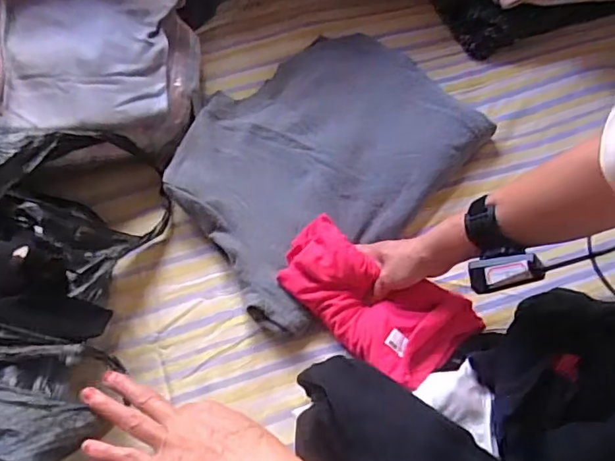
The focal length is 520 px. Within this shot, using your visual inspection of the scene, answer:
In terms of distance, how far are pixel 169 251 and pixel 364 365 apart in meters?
0.309

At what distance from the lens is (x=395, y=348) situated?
62.1cm

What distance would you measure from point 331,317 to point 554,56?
0.566 metres

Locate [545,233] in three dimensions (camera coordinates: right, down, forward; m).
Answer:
(0.233, 0.003, 0.514)

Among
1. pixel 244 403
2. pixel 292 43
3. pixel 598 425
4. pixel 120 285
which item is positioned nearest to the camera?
pixel 598 425

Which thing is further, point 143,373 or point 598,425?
point 143,373

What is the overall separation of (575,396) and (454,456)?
5.48 inches

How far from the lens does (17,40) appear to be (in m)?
0.692

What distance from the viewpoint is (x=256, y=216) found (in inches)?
27.88

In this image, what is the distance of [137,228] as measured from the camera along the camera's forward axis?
725mm

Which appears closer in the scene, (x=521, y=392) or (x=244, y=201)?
(x=521, y=392)

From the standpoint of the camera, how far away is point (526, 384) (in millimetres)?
554

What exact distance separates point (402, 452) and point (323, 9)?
0.723 meters

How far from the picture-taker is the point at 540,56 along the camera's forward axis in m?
0.838

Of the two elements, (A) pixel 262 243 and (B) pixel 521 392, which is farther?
(A) pixel 262 243

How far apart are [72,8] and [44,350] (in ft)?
1.569

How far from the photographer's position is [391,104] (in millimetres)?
784

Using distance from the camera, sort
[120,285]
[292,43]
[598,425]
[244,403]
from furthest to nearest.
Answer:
1. [292,43]
2. [120,285]
3. [244,403]
4. [598,425]

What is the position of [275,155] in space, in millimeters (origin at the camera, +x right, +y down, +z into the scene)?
(-46, -108, 750)

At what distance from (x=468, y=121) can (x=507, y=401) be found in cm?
38.8

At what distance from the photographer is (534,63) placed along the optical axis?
834 mm

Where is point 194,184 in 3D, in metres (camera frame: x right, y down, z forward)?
(-0.152, -0.062, 0.706)

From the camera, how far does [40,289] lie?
54.1 centimetres
